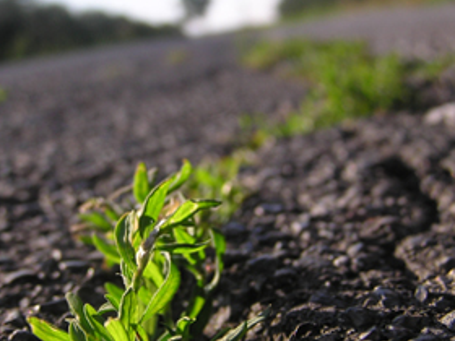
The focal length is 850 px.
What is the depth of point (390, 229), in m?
0.293
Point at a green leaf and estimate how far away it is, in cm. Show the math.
Position in the image: (163, 291)
Endpoints: (143, 322), (176, 267)
Apparent size = sqrt((176 - 143)^2 + (322 - 267)^2) = 64 px
Real size ≈ 1.7 cm
Depth = focal length * real size / apparent size = 850 * 1.7 / 64 = 22.6 cm
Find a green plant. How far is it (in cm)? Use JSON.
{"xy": [147, 299], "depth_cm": 23.5}
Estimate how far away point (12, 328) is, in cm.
25.2
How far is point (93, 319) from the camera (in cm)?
21.7
